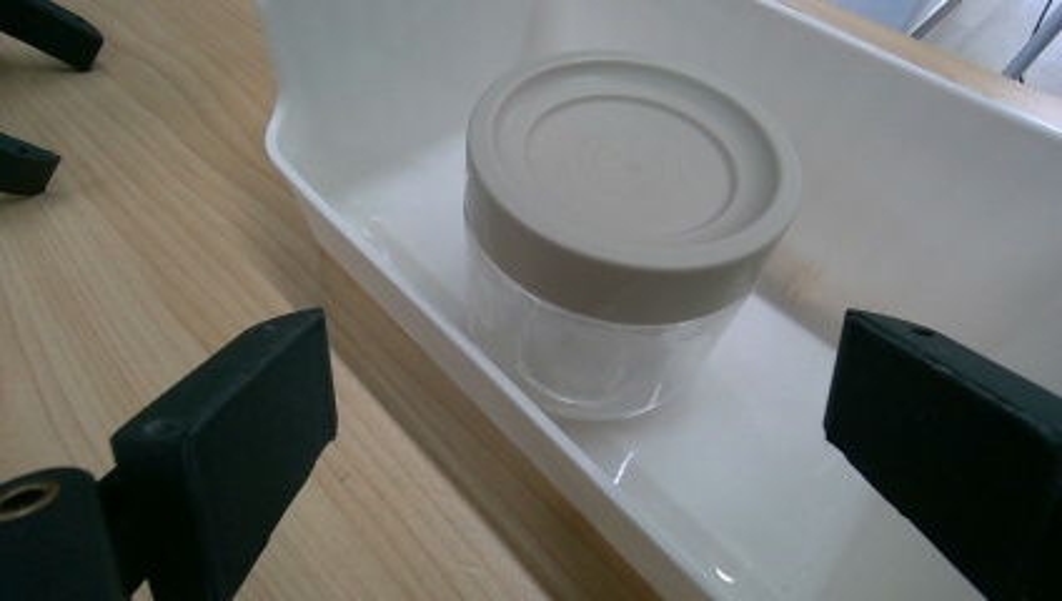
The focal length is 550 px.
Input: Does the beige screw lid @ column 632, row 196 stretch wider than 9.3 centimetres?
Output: no
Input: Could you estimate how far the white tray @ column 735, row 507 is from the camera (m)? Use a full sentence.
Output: The camera is separated from the white tray @ column 735, row 507 by 0.168 metres.
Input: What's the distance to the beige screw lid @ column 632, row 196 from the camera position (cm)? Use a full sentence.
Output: The beige screw lid @ column 632, row 196 has a depth from the camera of 12.6 centimetres.
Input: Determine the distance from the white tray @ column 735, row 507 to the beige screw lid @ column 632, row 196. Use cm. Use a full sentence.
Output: The segment joining the white tray @ column 735, row 507 and the beige screw lid @ column 632, row 196 has a length of 10.6 centimetres.
